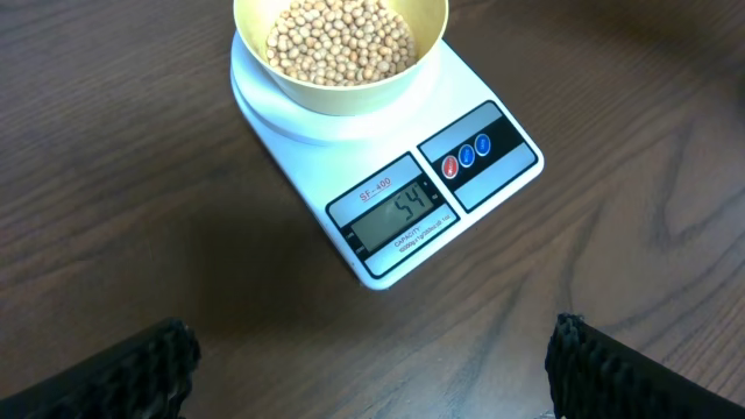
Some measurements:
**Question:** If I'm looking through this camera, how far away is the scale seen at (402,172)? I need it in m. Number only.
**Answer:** 0.244

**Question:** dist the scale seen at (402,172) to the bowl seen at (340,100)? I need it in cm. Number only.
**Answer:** 6.1

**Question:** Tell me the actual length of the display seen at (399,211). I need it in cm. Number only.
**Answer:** 5.1

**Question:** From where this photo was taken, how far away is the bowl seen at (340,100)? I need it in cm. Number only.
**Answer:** 21.3

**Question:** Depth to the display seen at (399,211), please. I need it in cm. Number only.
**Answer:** 23.8

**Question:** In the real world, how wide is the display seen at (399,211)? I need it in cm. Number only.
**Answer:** 2.0

